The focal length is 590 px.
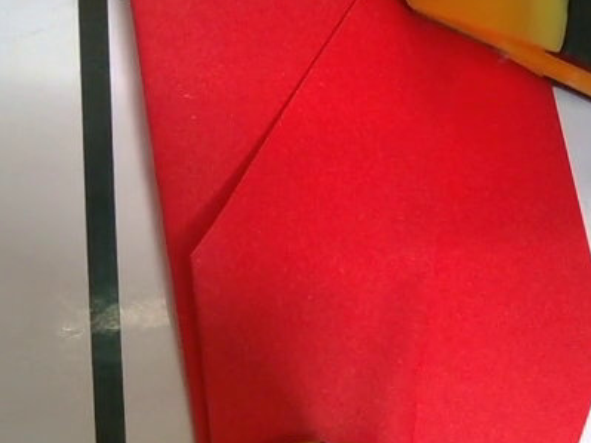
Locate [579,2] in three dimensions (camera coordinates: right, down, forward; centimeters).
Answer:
(3.9, -3.0, 8.0)

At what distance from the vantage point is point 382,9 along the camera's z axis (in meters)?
0.110

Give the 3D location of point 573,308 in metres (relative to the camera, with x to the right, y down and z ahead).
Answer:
(0.064, 0.020, 0.132)

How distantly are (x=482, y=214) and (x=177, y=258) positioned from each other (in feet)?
0.213

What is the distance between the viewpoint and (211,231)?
0.089 metres

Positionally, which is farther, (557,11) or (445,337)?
(445,337)

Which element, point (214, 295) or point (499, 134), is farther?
point (499, 134)

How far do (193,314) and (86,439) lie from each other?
2.2cm

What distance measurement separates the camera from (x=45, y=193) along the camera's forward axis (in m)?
0.078

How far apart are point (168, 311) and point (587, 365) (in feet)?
0.332

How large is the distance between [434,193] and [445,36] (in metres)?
0.032

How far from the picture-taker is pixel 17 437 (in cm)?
7.3

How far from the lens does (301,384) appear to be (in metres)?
0.093

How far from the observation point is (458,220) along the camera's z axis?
0.378 ft

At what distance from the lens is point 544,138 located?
131 millimetres

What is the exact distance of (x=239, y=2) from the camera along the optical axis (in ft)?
0.312

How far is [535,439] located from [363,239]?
0.061 metres

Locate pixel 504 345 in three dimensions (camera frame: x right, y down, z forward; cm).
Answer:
(4.3, 2.6, 11.9)

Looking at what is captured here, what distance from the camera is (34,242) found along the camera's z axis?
0.077 metres
